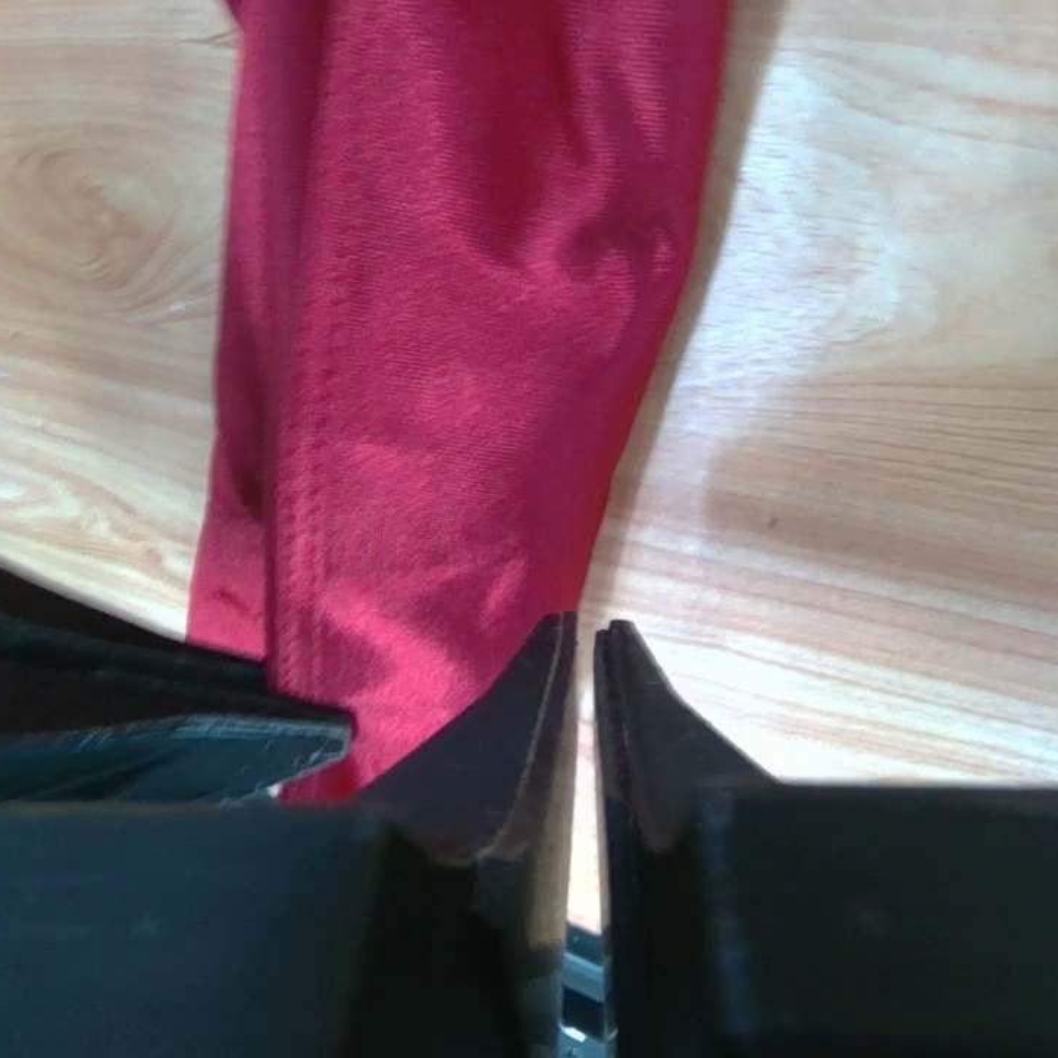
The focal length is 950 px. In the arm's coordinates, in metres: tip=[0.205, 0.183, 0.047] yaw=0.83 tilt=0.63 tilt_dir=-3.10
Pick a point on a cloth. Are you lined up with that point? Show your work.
Cloth: pixel (469, 144)
Where the gripper would land if lowered vertically: (667, 545)
Error right in the image ≈ -0.031 m
Error up in the image ≈ 0.069 m
Image right, in the arm's axes = (cos(yaw), sin(yaw)) = (cos(0.83), sin(0.83)) = (0.675, 0.738)
Image up, in the arm's axes = (-sin(yaw), cos(yaw)) = (-0.738, 0.675)
Move = error right · image right + error up · image up = -0.031 · (0.675, 0.738) + 0.069 · (-0.738, 0.675) = (-0.072, 0.024) m
Target = tip + move = (0.205, 0.183) + (-0.072, 0.024) = (0.133, 0.207) m
Length of the move = √((-0.072)² + 0.024²) = 0.076 m
Lined up (within 0.02 m)? 0.076 ≥ 0.02, so no
